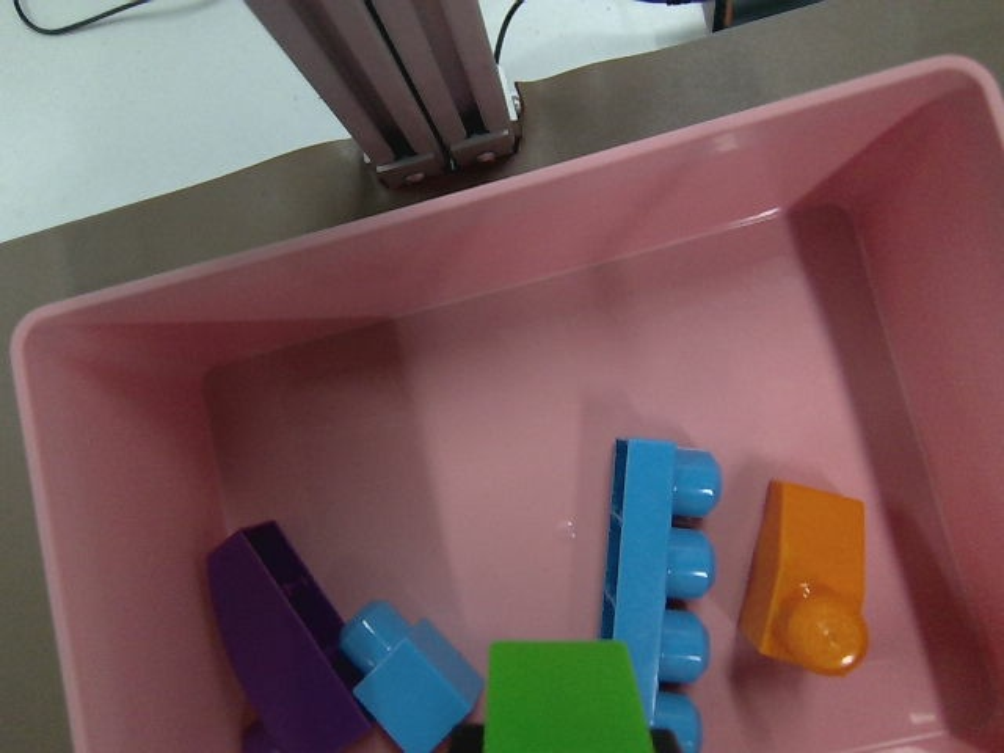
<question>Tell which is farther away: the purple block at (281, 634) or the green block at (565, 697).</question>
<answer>the purple block</answer>
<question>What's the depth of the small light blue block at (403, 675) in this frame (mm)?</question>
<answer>282 mm</answer>
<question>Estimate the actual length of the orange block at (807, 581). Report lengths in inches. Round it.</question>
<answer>3 in</answer>
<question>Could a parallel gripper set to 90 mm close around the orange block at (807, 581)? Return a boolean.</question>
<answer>true</answer>
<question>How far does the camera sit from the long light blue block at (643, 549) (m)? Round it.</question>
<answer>0.28 m</answer>
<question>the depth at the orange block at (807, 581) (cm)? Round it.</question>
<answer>26 cm</answer>
